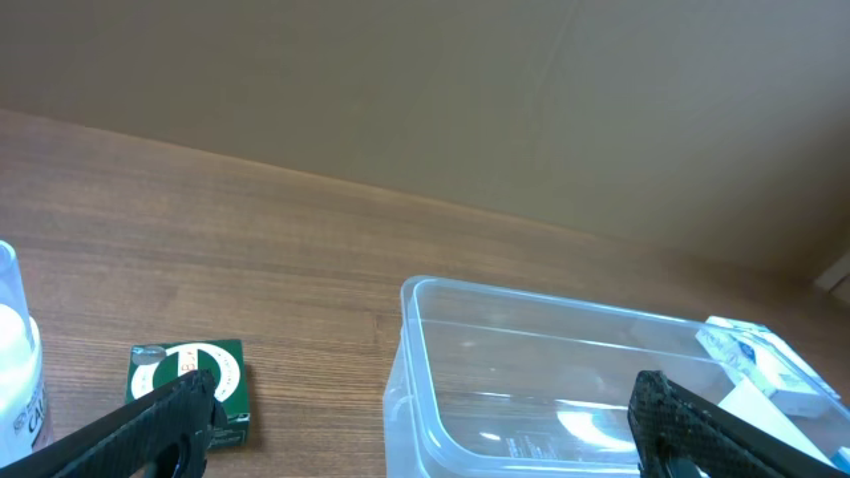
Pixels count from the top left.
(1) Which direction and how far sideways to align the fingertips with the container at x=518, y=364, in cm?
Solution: It comes to 7.3 cm to the right.
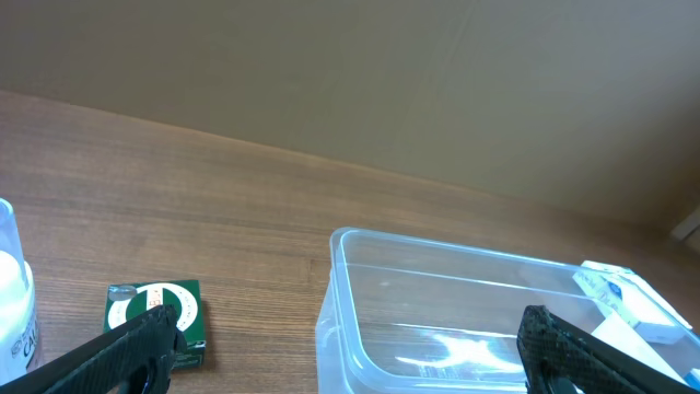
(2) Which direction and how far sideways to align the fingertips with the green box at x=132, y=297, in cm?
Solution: It comes to 15.8 cm to the left.
